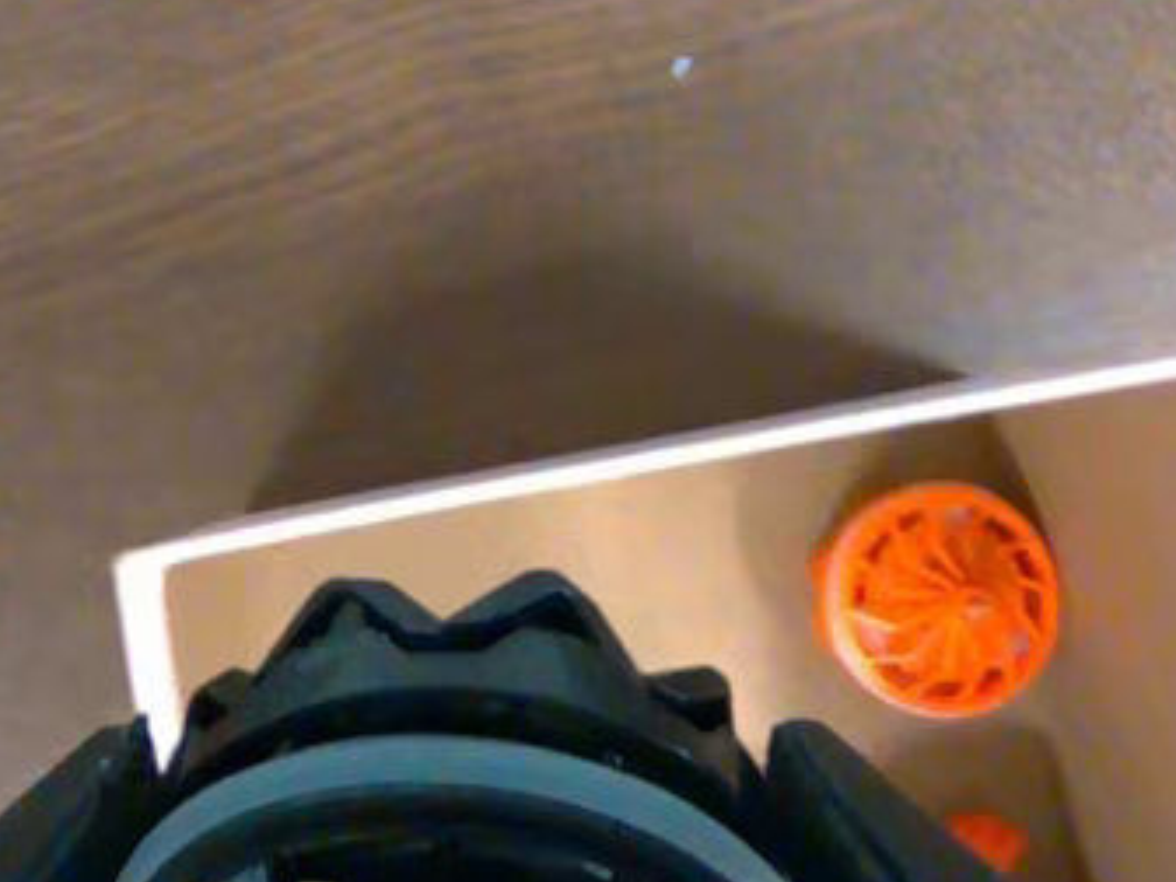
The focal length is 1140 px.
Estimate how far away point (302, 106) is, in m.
0.285
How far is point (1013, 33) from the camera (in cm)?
28.7
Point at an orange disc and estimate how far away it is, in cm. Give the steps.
Position in the image: (939, 579)
Endpoints: (857, 514), (1028, 685)
Apparent size = sqrt((1028 - 857)**2 + (685 - 514)**2) = 242 px
Actual size ~ 5.4 cm
Depth = focal length * actual size / apparent size = 1140 * 5.4 / 242 = 25.4 cm
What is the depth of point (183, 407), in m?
0.281
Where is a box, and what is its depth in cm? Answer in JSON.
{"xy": [1163, 768], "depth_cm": 22.7}
